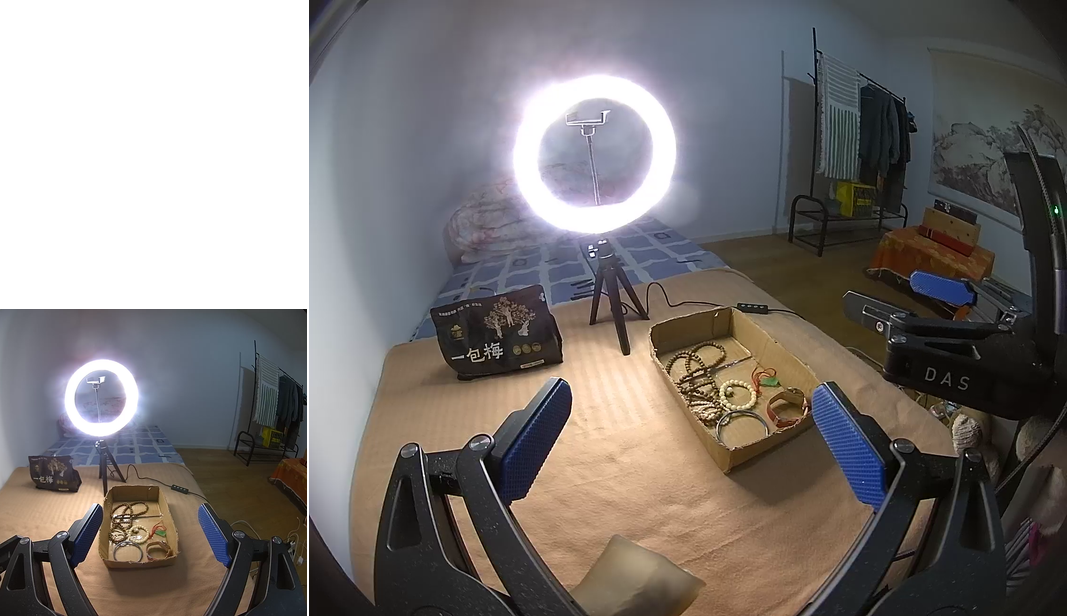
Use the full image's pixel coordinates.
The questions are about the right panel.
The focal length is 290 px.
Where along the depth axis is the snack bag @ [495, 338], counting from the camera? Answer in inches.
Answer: 16.7 inches.
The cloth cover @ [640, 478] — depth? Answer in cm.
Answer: 29.9 centimeters.
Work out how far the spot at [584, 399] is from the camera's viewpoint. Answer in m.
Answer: 0.408 meters.
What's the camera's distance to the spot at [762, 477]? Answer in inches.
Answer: 11.7 inches.
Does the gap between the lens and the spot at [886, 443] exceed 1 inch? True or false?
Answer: True.
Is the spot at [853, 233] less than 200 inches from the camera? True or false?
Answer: True.
